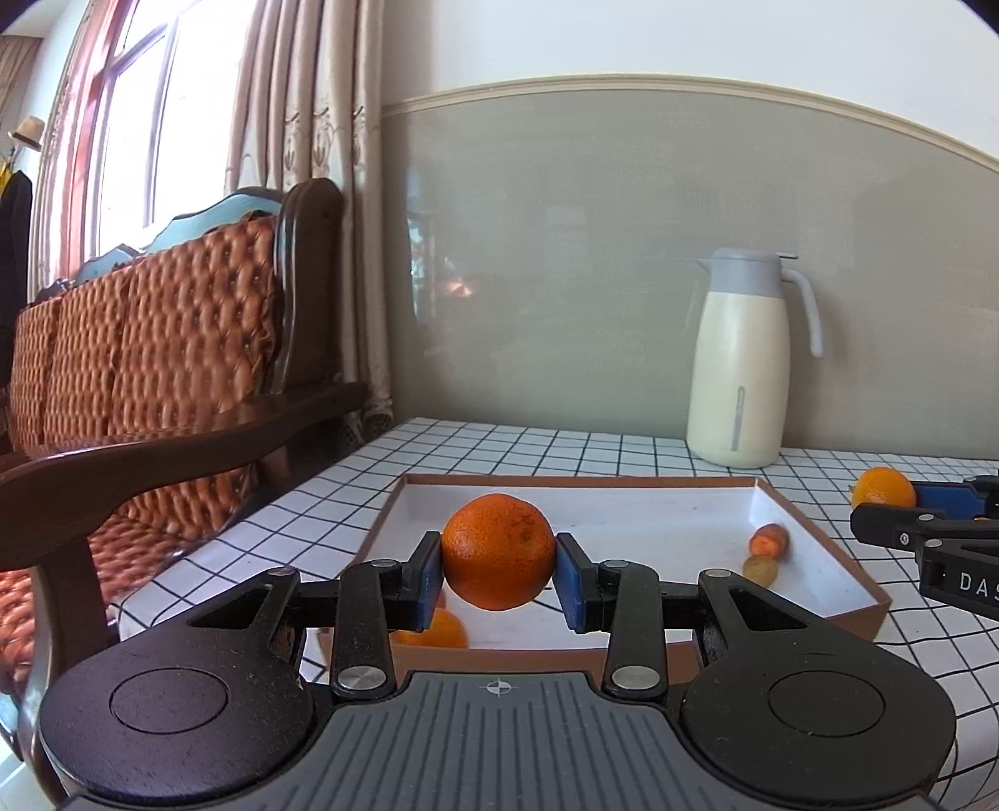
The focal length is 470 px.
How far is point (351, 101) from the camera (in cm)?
63.5
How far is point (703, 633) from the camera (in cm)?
8.4
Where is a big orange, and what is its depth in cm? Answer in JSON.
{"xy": [497, 544], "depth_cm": 13.0}
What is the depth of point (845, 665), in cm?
5.3
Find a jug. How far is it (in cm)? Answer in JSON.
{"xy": [737, 412], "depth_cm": 51.7}
